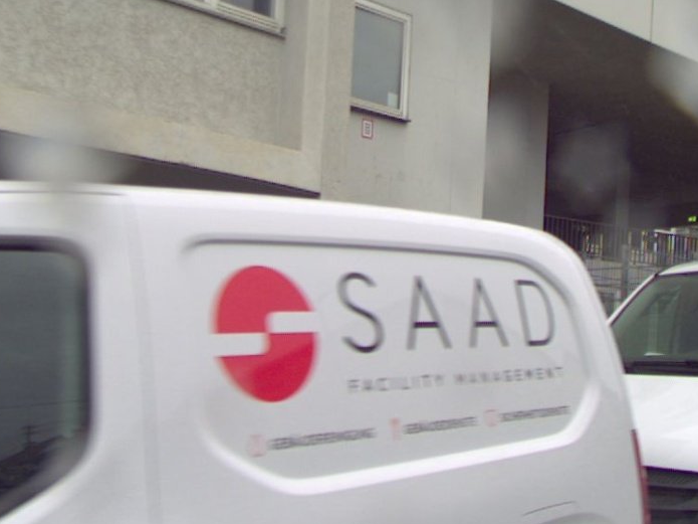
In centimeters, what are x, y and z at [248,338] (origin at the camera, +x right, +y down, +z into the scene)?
(-21, 16, 210)

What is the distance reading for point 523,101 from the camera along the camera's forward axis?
20.8m

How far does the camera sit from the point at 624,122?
2491 cm

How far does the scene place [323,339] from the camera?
7.01ft

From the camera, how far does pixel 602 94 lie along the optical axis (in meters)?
22.3

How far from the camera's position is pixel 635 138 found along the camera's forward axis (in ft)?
87.5

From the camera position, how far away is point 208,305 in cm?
205

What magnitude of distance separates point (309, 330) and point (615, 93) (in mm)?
21235

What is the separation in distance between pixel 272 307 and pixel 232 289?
0.15 m

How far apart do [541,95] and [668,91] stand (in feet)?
9.36

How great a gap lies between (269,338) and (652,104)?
22.5 m

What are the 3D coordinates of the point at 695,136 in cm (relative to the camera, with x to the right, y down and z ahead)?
(888, -308, 2612)

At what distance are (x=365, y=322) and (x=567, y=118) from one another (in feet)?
76.2

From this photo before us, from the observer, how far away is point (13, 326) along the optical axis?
1.73 meters

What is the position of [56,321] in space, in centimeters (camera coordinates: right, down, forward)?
(-56, 11, 189)

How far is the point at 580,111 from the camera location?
23.9 metres

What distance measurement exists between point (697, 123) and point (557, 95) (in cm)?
423

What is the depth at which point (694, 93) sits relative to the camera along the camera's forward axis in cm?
2177
